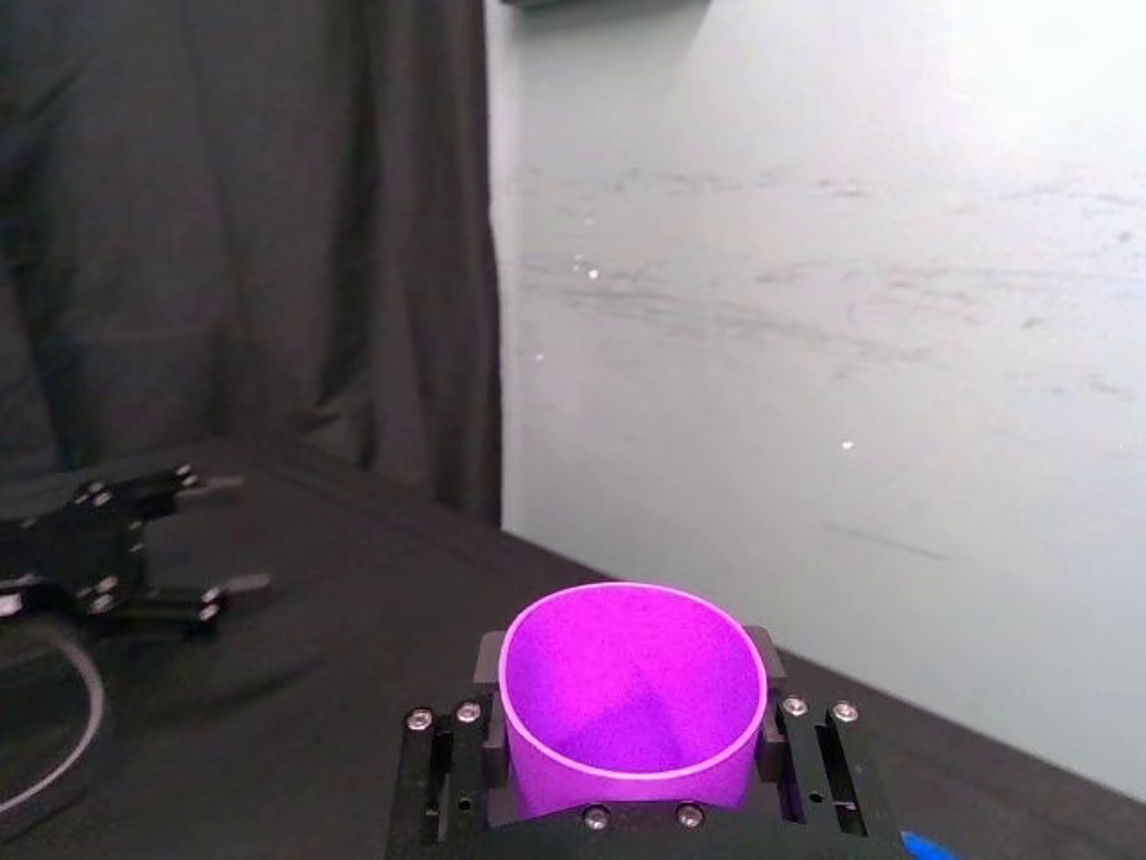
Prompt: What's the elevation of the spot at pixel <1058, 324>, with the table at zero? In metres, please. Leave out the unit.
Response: 0.180

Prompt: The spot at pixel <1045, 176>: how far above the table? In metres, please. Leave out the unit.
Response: 0.290

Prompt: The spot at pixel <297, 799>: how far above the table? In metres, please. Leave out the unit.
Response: 0.000

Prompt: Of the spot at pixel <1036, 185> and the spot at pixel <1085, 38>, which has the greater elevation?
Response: spot at pixel <1085, 38>

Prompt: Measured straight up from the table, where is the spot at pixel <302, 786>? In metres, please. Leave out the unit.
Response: 0.000

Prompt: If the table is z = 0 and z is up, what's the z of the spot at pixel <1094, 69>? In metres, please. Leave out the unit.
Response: 0.362

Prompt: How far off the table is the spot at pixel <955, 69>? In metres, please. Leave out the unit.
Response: 0.370

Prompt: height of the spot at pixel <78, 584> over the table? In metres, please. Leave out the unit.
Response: 0.104

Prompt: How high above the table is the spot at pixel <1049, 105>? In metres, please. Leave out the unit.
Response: 0.340

